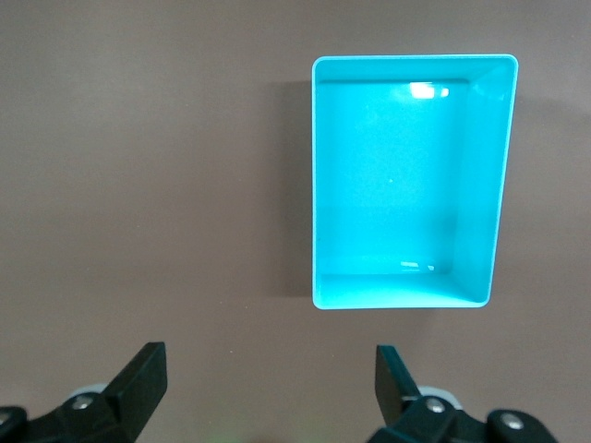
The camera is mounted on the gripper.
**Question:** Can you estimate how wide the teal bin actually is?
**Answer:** 10.1 in

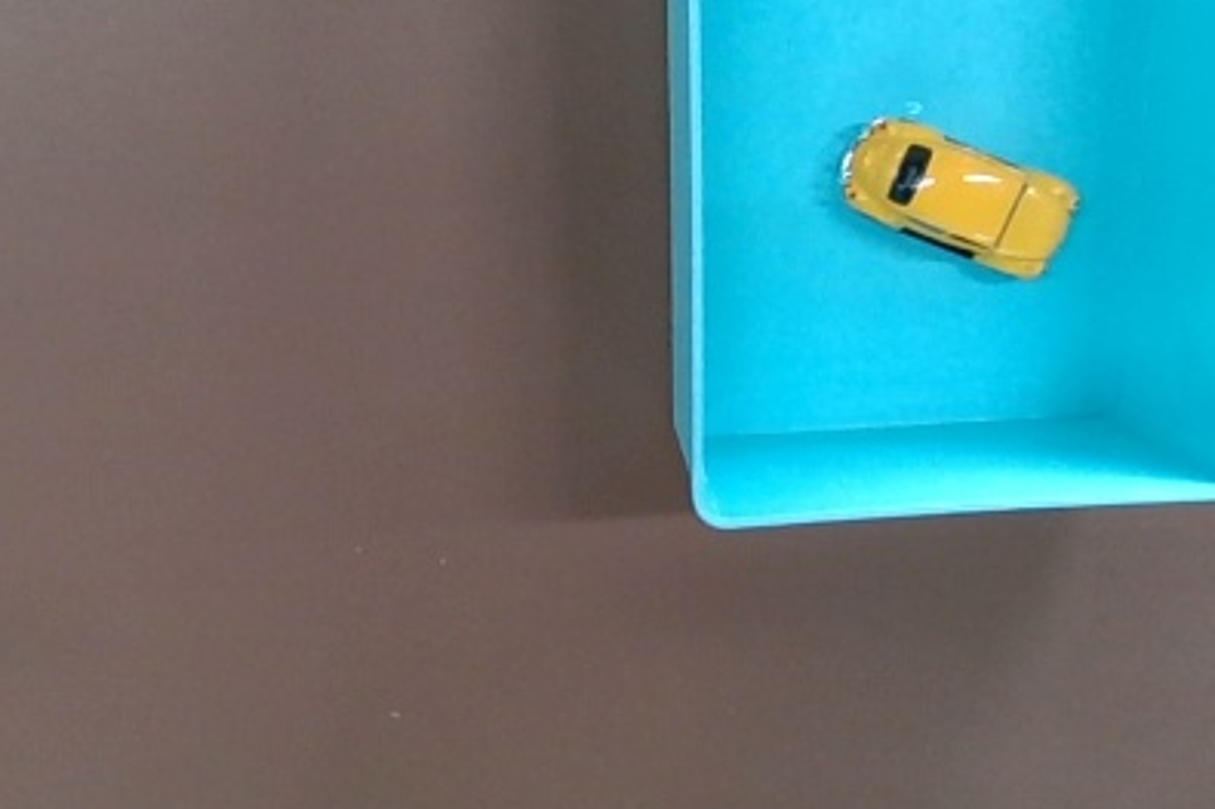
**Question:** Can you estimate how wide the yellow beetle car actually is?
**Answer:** 1.7 in

